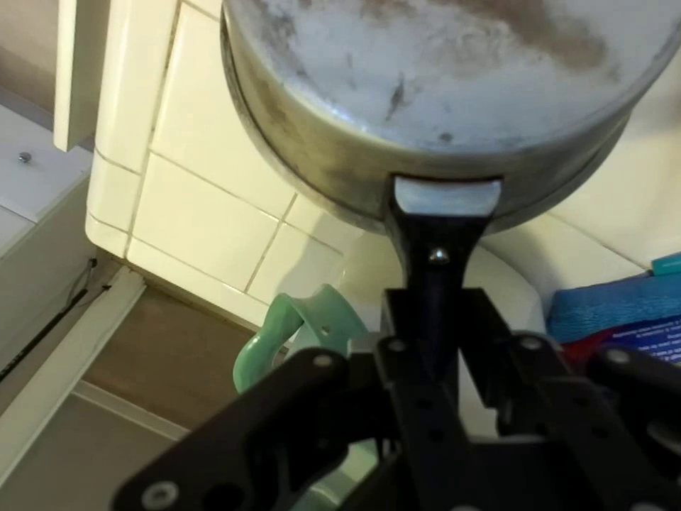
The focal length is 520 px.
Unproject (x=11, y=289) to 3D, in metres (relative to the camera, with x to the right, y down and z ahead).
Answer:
(-0.852, 0.089, 1.355)

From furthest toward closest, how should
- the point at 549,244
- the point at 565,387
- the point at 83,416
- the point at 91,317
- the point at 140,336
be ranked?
the point at 83,416 > the point at 140,336 > the point at 91,317 > the point at 549,244 > the point at 565,387

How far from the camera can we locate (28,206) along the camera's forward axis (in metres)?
1.32

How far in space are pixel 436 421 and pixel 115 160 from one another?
0.36m

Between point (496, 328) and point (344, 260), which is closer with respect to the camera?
point (496, 328)

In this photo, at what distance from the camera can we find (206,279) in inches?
17.68

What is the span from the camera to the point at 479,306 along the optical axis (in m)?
0.15

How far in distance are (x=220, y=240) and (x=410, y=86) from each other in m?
0.31

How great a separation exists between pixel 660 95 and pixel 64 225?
1507 mm

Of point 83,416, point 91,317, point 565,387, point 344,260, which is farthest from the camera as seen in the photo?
point 83,416

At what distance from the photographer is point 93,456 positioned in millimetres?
2655

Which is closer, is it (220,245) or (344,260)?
(344,260)

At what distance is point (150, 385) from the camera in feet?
9.13

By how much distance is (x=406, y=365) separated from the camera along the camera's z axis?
11.7cm

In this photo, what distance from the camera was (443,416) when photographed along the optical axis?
9.3 centimetres

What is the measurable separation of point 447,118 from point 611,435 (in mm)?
74

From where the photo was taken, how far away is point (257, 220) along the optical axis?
0.39 m

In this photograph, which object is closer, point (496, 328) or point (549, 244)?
point (496, 328)

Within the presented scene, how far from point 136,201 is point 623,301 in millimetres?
354

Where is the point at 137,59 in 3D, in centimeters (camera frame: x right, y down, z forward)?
(-12.4, -12.0, 32.1)

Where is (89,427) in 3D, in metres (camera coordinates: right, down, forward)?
(-1.311, 0.899, 2.720)

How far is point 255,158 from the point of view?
1.147 ft

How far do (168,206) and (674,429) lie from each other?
1.193ft
